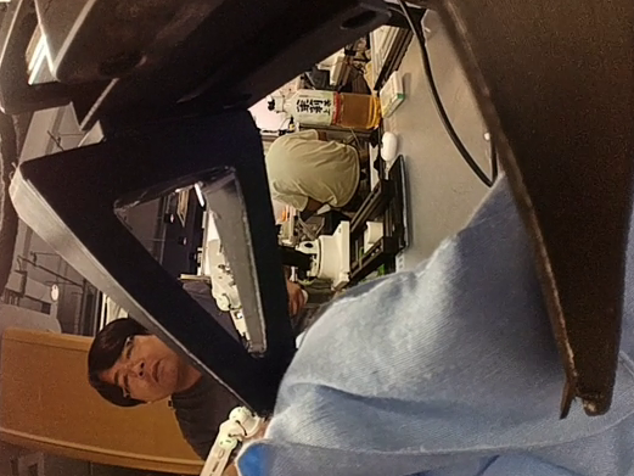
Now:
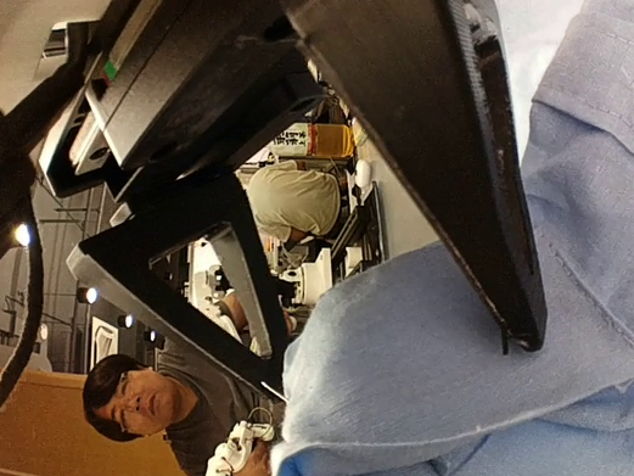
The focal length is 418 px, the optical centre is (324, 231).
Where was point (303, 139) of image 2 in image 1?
[328, 107]
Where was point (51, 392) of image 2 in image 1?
[57, 353]
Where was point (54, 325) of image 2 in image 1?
[65, 286]
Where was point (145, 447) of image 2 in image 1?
[149, 413]
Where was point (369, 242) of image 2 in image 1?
[391, 218]
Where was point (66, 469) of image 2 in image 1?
[70, 431]
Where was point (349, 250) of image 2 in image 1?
[370, 224]
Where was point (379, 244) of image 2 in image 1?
[402, 220]
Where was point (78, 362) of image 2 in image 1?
[88, 324]
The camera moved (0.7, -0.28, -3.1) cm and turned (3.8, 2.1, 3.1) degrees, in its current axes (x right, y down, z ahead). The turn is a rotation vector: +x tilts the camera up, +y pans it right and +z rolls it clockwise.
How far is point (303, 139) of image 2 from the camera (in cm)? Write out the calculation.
Match in image 1: (328, 107)
Lens distortion: small
Without the rotation = (328, 107) rotated by (-3.8, -2.1, -3.1) degrees = (307, 137)
Parallax in x = 307 - 303 = 4 px, too small to triangulate
Depth ≈ 90.8 cm
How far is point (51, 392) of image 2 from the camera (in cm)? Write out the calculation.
Match in image 1: (57, 353)
Lens distortion: too large to triangulate
Depth ≈ 200.4 cm
